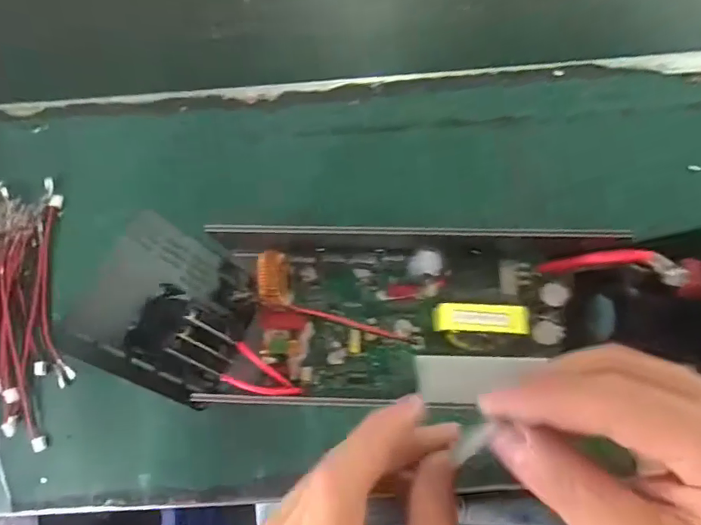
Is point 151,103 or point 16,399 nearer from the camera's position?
point 16,399

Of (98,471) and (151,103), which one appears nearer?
(98,471)

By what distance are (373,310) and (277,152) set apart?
132mm

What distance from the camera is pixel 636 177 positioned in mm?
348

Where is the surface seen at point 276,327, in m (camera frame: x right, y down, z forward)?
(-0.047, 0.041, 0.309)

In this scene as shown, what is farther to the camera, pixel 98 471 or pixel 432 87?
pixel 432 87

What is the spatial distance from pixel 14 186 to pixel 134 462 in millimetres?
212

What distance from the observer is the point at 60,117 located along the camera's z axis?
0.36m

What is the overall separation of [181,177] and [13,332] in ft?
0.50

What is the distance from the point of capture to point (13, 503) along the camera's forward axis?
12.25 inches

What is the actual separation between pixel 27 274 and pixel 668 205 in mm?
451

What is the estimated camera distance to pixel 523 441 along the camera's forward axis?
0.18m

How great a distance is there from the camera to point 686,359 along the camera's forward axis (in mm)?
241

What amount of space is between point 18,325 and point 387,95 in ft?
0.99

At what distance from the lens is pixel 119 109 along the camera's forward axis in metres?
0.36

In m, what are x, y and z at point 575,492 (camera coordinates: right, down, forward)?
(0.077, 0.079, 0.170)

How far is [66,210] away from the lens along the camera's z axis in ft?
1.14

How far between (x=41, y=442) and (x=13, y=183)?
0.18m

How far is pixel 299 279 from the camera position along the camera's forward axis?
0.32 m

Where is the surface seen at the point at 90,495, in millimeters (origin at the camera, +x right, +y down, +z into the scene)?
(-166, 148, 311)

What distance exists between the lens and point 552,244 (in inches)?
12.98
